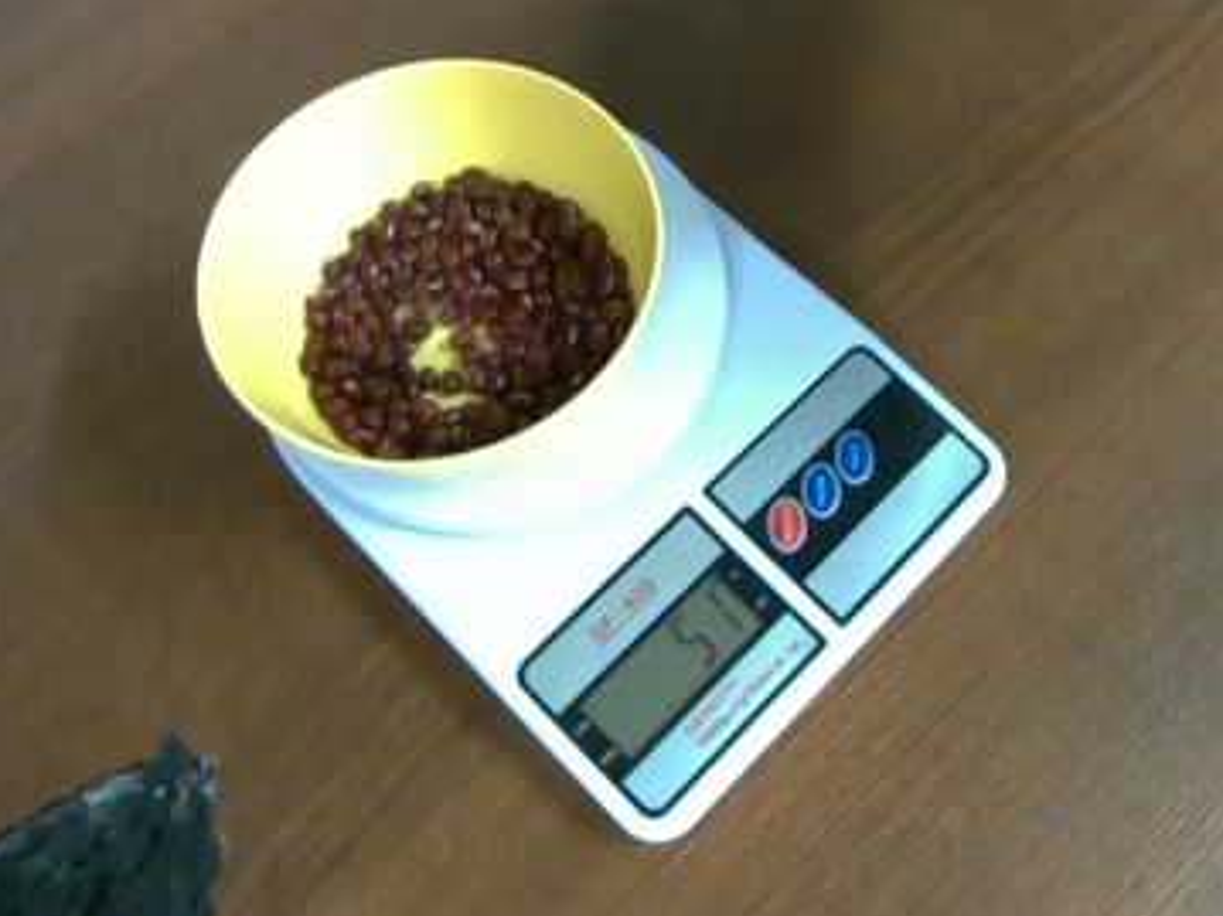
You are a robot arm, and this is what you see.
To reach the display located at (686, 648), the yellow bowl located at (437, 117) would have to move horizontally in the image, toward the right.
The vertical direction in the picture that takes the yellow bowl located at (437, 117) to the display is down.
